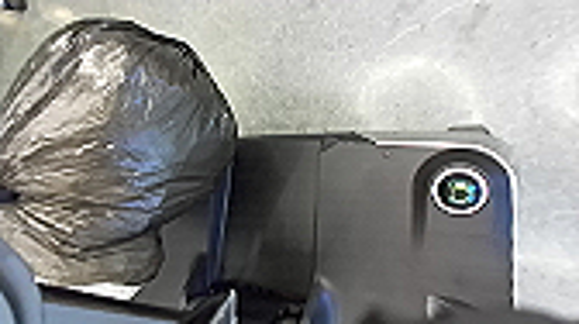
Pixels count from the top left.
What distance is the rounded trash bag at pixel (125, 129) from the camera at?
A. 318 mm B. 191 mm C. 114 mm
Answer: A
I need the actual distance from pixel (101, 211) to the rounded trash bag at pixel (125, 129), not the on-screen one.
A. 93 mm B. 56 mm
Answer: A
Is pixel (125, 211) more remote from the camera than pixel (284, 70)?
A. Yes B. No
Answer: B
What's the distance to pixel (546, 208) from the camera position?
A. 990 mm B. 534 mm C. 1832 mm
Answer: B
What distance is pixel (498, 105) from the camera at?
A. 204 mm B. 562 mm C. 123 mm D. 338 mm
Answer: B
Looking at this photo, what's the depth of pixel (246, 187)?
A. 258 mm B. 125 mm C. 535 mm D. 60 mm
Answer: C
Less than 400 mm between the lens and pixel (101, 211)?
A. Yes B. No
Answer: A
